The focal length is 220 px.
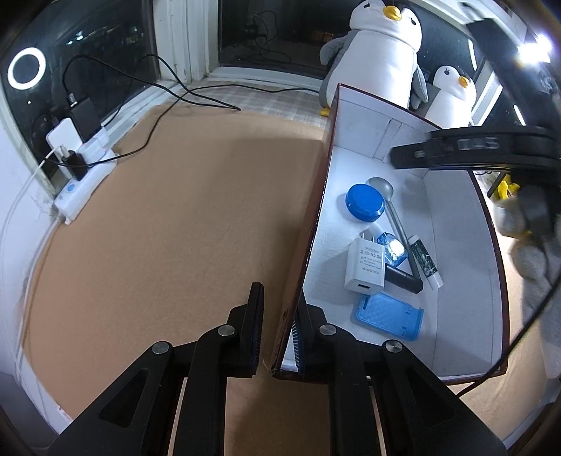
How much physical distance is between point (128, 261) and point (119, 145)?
23.6cm

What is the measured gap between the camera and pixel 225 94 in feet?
1.231

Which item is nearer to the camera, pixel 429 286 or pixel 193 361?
pixel 193 361

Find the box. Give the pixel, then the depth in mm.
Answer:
(315, 225), 111 mm

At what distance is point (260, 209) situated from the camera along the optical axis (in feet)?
0.756

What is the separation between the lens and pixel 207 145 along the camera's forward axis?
0.917ft

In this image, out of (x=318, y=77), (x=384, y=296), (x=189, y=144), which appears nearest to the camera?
(x=384, y=296)

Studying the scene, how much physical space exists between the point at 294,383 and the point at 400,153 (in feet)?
0.674

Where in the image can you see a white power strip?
(84,175)

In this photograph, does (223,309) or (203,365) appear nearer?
(203,365)

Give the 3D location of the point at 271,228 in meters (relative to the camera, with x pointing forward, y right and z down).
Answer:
(0.220, -0.005, -0.005)

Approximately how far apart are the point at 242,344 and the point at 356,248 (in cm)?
14.9

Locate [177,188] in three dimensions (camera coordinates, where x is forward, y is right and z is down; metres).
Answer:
(0.236, -0.119, -0.054)

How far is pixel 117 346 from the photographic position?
0.462 feet

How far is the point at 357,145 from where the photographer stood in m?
0.294

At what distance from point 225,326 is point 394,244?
0.639 feet

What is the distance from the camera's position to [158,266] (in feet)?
0.615

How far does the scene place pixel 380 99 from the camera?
21.8 cm

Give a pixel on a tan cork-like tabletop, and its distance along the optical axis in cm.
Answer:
(167, 216), 21.6 cm

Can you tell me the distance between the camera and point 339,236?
0.222m
